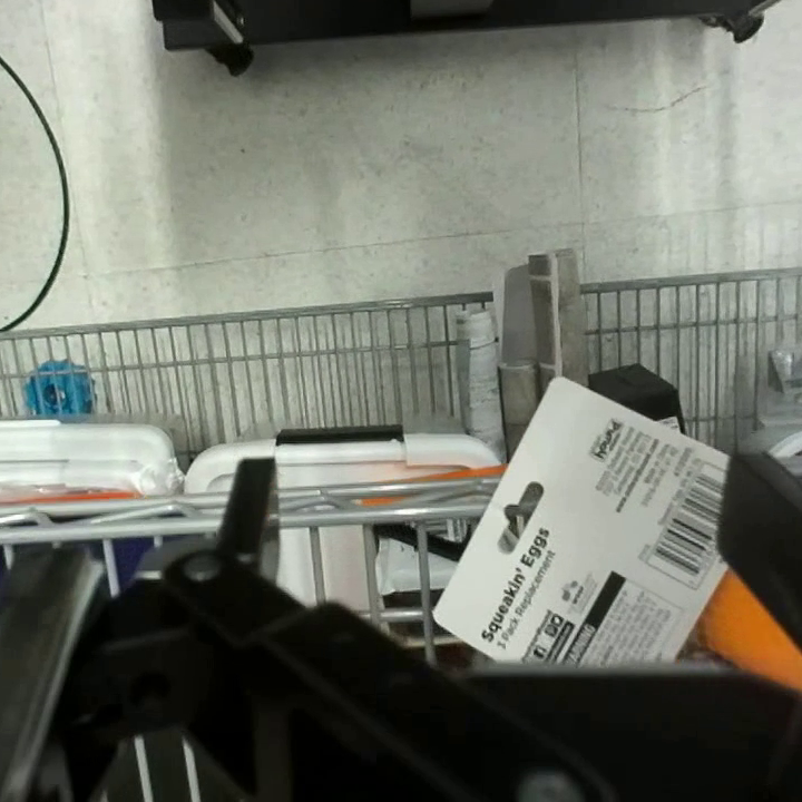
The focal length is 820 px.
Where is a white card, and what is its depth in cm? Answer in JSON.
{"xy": [582, 536], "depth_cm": 27.3}
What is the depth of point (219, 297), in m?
1.011
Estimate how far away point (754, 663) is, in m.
0.253
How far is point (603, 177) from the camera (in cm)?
94.5
